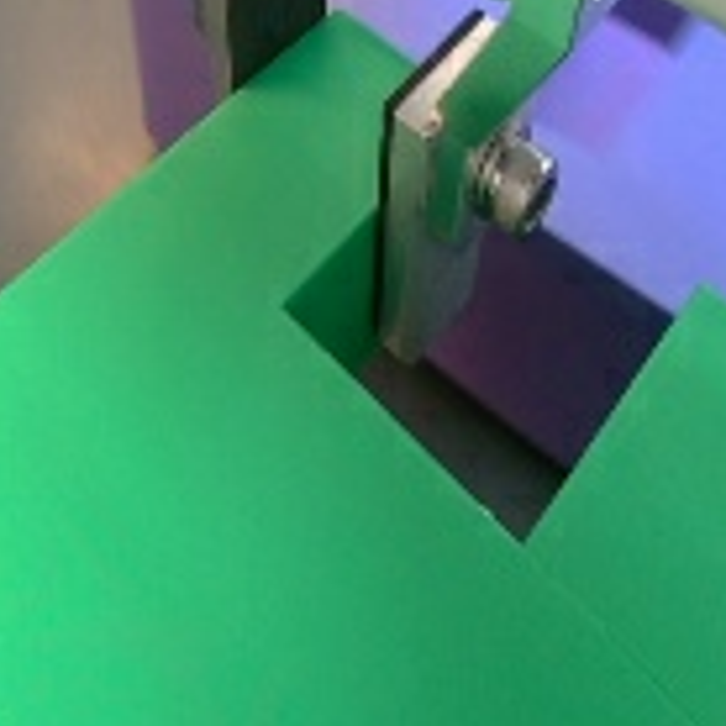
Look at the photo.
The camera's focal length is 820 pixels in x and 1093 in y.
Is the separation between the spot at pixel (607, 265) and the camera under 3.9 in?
no
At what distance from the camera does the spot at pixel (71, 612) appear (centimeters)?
It's about 9.8 cm away.
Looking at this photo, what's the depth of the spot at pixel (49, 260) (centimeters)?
I'd say 12.4 cm.
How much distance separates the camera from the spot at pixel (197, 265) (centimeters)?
Its depth is about 12.5 cm.
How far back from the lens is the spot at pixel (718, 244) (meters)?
Its depth is about 0.182 m.
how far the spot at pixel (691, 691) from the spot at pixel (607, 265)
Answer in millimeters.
Approximately 89 mm.
